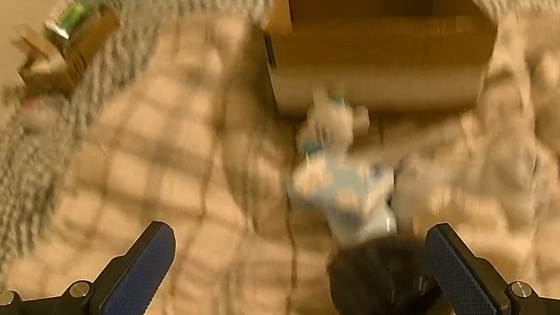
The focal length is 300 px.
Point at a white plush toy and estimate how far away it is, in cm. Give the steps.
Location: (331, 127)
Opposite edges: (307, 118), (354, 136)
Size in pixels = √((354 - 307)² + (136 - 118)²) = 50 px
Actual size ≈ 4.6 cm
Depth = focal length × actual size / size in pixels = 300 × 4.6 / 50 = 27.6 cm
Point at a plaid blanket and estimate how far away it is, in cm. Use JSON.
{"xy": [191, 149], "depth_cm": 27.5}
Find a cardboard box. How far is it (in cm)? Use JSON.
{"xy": [394, 40], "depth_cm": 23.3}
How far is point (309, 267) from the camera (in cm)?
21.4
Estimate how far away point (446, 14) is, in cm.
33.5
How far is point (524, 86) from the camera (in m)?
0.28
